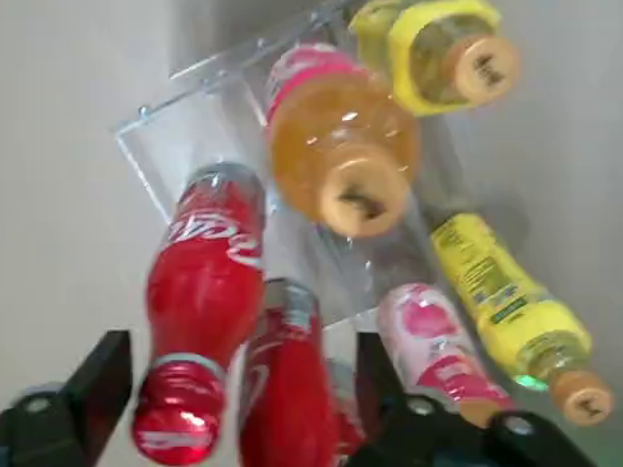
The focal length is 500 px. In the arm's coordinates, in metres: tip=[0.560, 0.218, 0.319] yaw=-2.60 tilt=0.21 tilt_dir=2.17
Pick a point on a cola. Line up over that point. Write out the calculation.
Cola: pixel (204, 309)
Spot straight below the gripper: (254, 258)
Gap right in the image: about -0.017 m
Gap up in the image: about -0.004 m
Image right, in the arm's axes = (cos(yaw), sin(yaw)) = (cos(-2.60), sin(-2.60)) = (-0.857, -0.516)
Image up, in the arm's axes = (-sin(yaw), cos(yaw)) = (0.516, -0.857)
Move = gap right * image right + gap up * image up = -0.017 * (-0.857, -0.516) + (-0.004) * (0.516, -0.857) = (0.013, 0.012) m
Target = tip + move = (0.560, 0.218) + (0.013, 0.012) = (0.573, 0.230) m
Length of the move = sqrt(0.013^2 + 0.012^2) = 0.018 m
Lined up already (within 0.02 m)? 0.018 < 0.02, so yes
